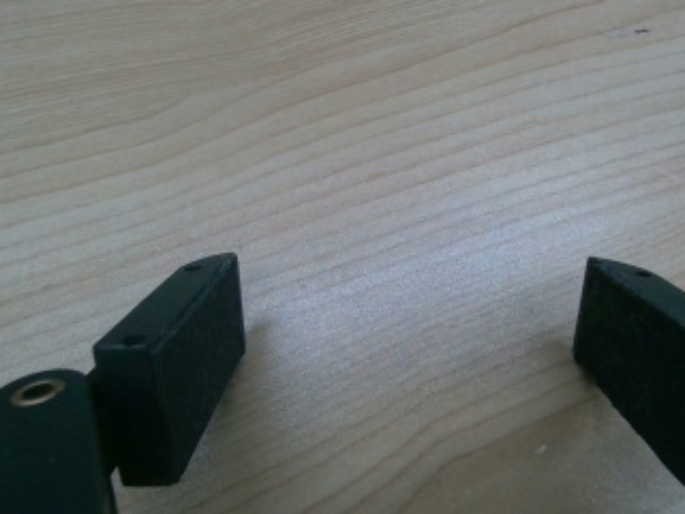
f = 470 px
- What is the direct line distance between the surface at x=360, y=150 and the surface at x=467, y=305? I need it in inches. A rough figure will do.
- 2 inches
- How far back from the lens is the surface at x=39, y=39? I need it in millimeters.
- 159 millimeters
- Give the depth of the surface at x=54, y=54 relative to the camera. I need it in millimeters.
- 156 millimeters
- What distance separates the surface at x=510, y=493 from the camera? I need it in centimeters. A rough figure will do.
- 9 centimeters
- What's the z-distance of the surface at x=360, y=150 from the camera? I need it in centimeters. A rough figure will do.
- 13 centimeters
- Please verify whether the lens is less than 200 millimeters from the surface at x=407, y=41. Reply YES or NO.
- YES
